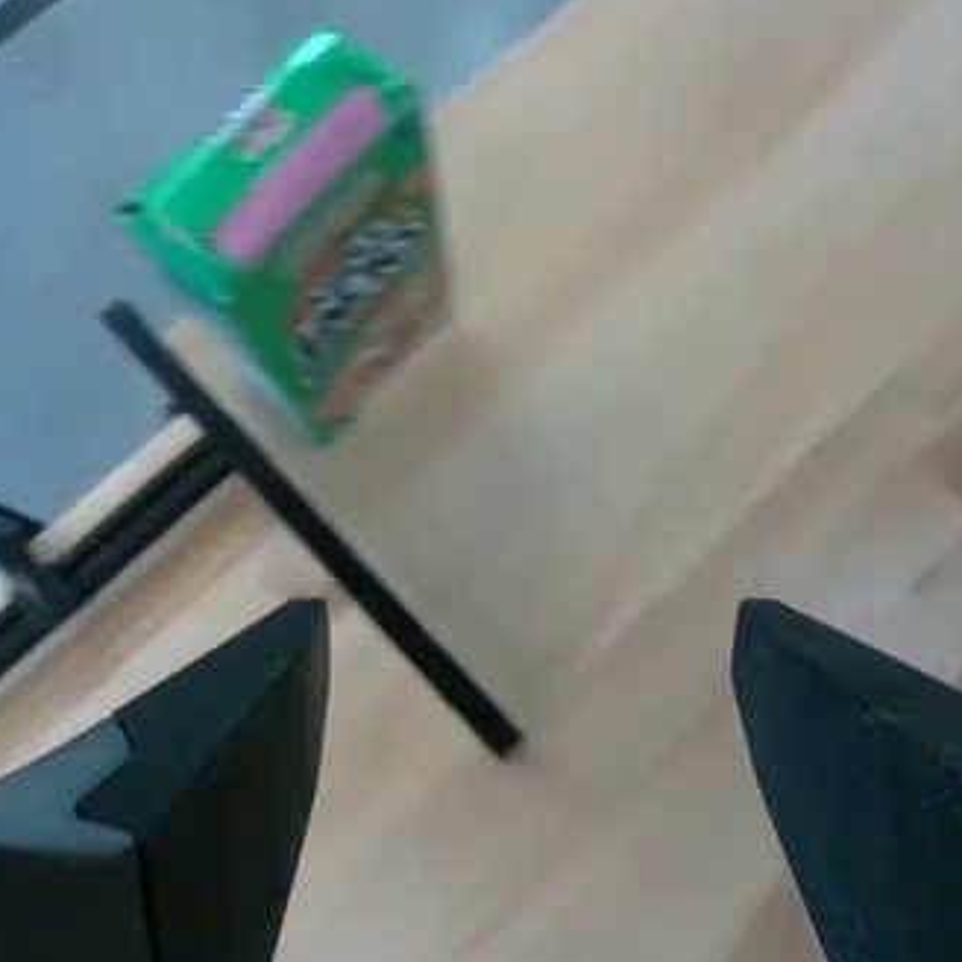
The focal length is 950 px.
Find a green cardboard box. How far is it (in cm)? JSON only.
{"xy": [300, 224], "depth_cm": 23.4}
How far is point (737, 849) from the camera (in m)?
0.429
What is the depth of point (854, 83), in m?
0.367
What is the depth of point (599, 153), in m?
0.366
